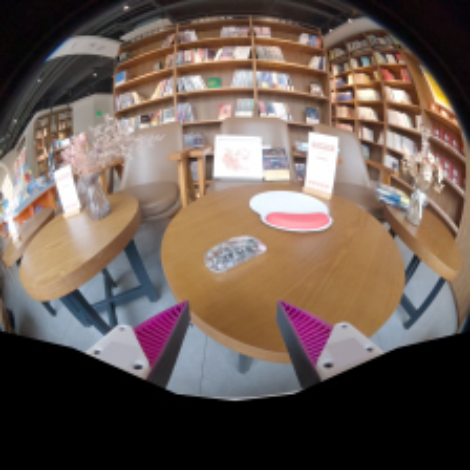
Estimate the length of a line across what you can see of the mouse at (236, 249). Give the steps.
Real size: about 11.1 cm
Opposite edges: (205, 265), (258, 239)
Size in pixels = sqrt((258 - 205)^2 + (265 - 239)^2) = 59 px
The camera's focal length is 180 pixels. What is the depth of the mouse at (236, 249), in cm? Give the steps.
Depth = focal length * real size / size in pixels = 180 * 11.1 / 59 = 33.9 cm
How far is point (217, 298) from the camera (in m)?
0.260
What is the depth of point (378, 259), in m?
0.312
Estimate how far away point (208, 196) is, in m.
0.593
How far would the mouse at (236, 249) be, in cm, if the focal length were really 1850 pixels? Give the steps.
Depth = focal length * real size / size in pixels = 1850 * 11.1 / 59 = 348.1 cm
